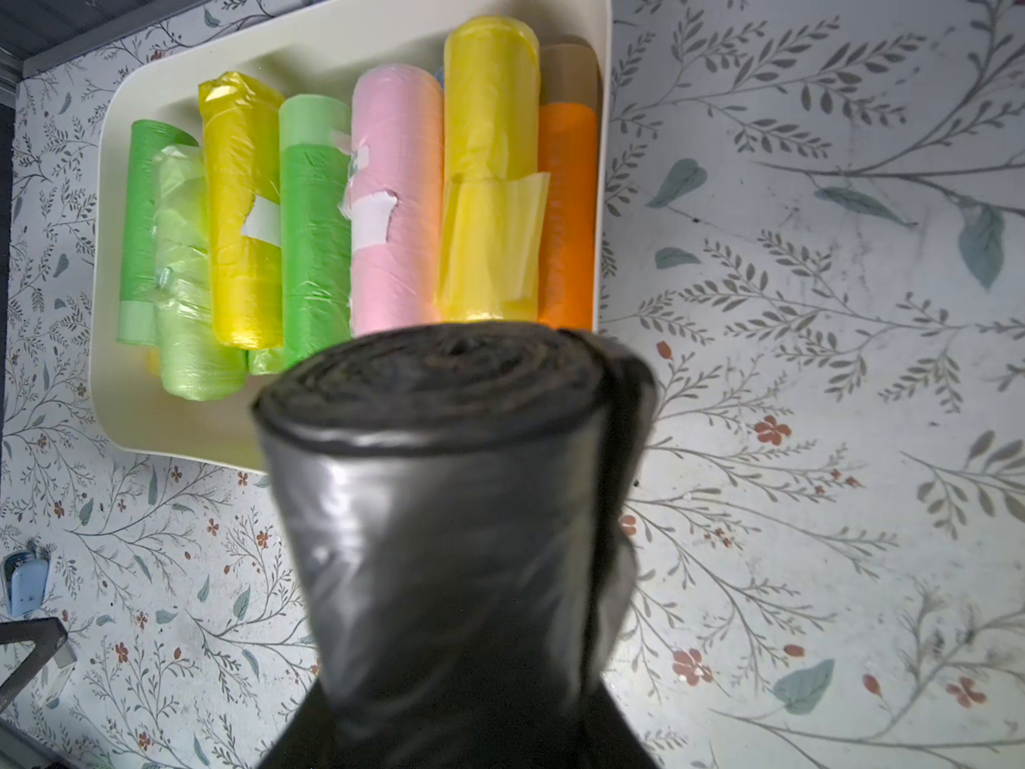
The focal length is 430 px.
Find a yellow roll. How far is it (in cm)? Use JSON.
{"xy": [493, 180], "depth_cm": 19.5}
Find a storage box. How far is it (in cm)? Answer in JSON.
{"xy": [310, 52], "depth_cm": 27.0}
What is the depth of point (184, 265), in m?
0.264
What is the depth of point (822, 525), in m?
0.214
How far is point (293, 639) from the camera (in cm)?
34.1
